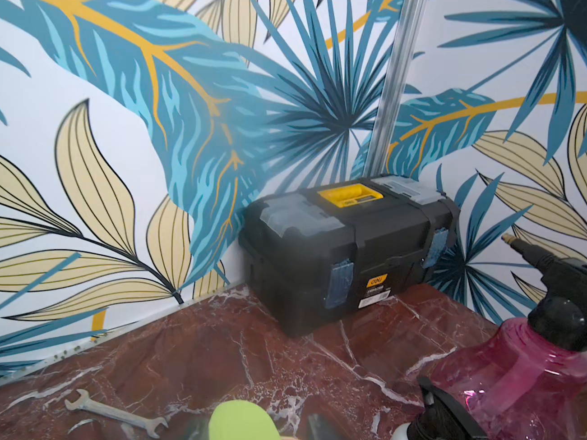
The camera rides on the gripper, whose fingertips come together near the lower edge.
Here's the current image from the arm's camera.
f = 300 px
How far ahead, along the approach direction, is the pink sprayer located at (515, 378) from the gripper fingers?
173 mm.
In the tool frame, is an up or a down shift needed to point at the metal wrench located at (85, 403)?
Down.
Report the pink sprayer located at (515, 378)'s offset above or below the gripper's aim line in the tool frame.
170 mm down.
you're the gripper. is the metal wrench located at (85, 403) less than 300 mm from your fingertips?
No.
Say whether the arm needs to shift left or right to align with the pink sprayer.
Right.
